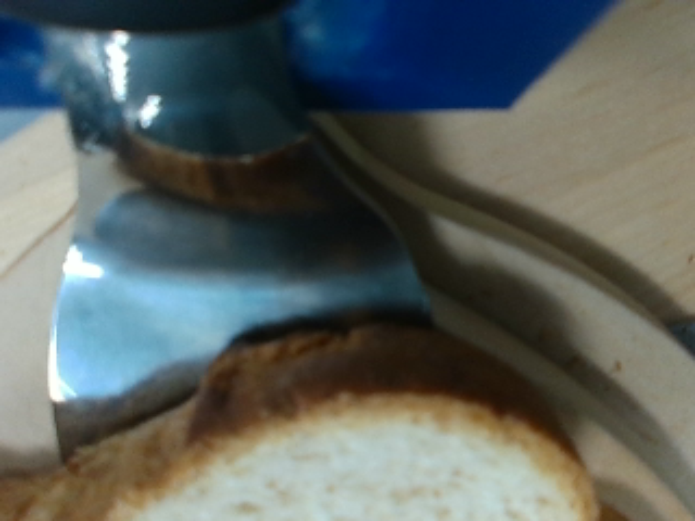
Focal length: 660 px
The camera is separated from pixel column 226, row 335 by 77 millimetres.
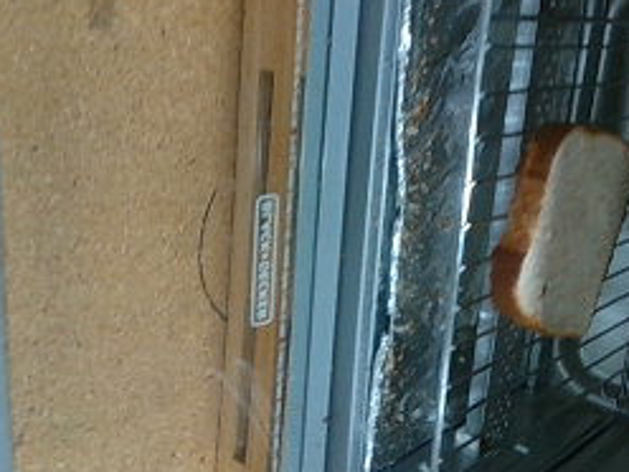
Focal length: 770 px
The camera is separated from pixel column 57, row 239 by 334 millimetres.
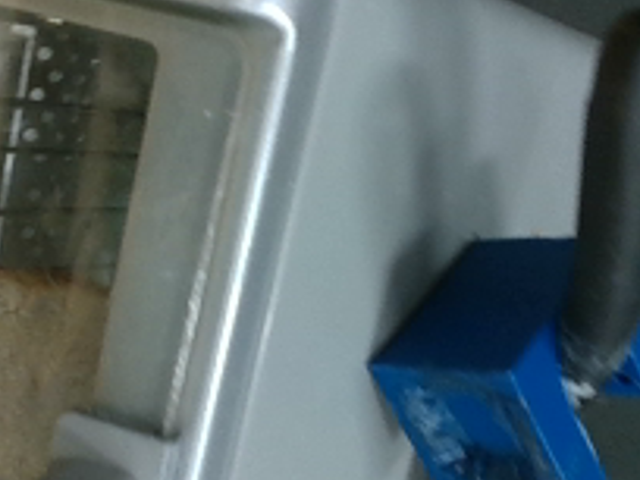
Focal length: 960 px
The camera is separated from pixel column 29, row 365 by 271 millimetres.
